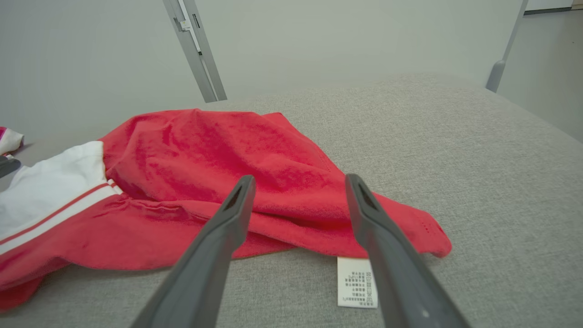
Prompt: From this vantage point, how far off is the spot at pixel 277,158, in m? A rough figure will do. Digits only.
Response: 0.21

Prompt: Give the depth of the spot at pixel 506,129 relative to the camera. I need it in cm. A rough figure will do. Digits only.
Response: 26

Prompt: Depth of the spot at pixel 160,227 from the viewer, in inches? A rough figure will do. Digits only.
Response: 7

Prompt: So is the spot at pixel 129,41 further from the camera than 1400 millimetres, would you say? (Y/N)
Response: N

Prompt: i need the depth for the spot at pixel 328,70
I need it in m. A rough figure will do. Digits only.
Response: 0.72

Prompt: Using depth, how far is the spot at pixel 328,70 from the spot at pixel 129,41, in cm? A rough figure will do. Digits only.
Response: 60

